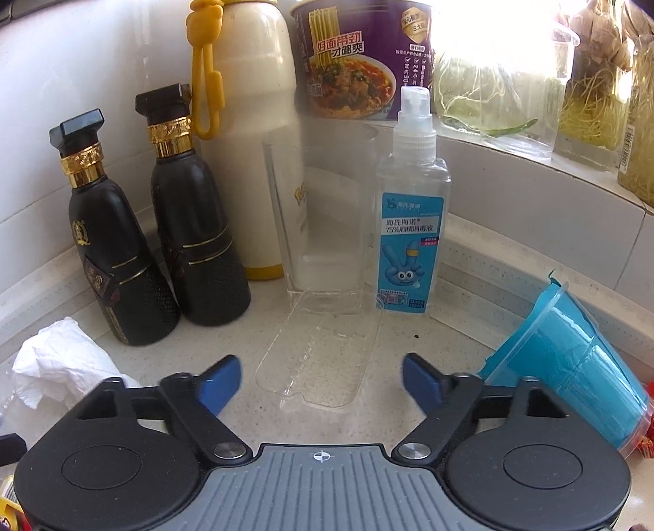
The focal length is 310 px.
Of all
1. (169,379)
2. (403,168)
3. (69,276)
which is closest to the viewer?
(169,379)

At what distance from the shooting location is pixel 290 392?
15.8cm

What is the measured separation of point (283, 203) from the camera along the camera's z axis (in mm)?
169

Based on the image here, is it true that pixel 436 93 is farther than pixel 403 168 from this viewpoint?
Yes

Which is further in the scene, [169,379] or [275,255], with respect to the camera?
[275,255]

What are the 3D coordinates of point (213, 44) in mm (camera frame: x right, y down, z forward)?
(-63, -127, 138)

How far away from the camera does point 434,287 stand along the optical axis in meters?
0.201

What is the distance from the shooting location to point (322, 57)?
0.203m

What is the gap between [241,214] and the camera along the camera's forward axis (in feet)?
0.636

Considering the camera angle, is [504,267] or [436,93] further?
[436,93]

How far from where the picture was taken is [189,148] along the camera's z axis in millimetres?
159

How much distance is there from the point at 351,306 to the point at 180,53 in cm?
23.5

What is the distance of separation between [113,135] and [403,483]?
256 mm

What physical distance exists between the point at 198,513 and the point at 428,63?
0.280 metres

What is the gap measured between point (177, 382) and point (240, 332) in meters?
0.112

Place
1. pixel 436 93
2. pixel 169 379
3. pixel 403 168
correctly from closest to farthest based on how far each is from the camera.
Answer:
pixel 169 379
pixel 403 168
pixel 436 93

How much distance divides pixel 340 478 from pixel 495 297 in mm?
169

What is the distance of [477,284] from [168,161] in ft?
0.658

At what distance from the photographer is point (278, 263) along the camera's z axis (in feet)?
0.741

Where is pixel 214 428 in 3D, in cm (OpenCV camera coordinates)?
(-2.6, 3.7, 6.2)

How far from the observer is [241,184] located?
0.184 meters

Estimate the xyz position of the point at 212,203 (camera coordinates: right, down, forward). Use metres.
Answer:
(-0.065, -0.036, 0.169)

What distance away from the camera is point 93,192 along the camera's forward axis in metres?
0.139
